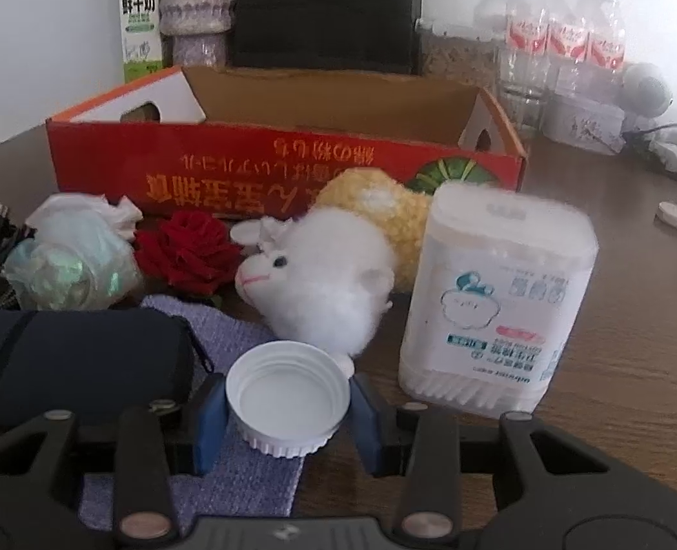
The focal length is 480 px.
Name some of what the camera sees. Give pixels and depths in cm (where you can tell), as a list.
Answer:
- dark pouch [42,374]: 14.1 cm
- cotton swab container [494,296]: 15.4 cm
- purple cloth [217,483]
- white open-side-up cap [288,396]: 12.5 cm
- white plush lamb [326,283]: 18.4 cm
- red rose [191,251]: 22.3 cm

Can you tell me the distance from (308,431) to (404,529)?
0.06 meters

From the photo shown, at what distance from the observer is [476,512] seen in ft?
0.48

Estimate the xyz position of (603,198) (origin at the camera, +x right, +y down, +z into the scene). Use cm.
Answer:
(25.8, -7.2, 41.0)

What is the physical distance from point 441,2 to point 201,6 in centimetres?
35.7

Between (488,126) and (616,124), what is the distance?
29.7 cm

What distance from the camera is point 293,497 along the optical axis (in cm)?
15.0

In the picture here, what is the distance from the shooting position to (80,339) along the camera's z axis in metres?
0.16

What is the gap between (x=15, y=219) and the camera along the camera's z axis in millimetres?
317

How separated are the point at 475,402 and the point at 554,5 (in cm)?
62.9

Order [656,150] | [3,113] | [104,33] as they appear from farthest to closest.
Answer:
1. [3,113]
2. [104,33]
3. [656,150]

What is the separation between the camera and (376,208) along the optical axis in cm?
22.8

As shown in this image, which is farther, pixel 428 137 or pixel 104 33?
pixel 104 33

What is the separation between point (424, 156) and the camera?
263mm

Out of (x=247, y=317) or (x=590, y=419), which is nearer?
(x=590, y=419)

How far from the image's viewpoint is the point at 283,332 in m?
0.19

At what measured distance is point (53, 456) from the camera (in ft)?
0.22

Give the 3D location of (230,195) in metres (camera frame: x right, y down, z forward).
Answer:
(-0.071, -0.052, 0.307)
